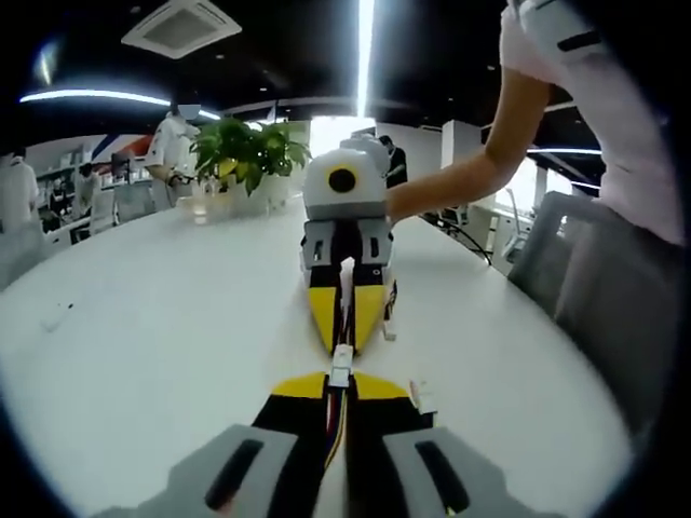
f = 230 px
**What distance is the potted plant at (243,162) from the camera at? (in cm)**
Approximately 49.6 cm.

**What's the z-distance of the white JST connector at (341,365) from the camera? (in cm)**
Approximately 12.3 cm.

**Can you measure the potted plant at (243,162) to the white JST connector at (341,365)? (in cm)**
Approximately 55.6 cm.

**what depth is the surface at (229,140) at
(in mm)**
Approximately 479 mm.

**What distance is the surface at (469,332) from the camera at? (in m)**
Approximately 0.167 m.

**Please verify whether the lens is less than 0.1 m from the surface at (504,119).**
No.

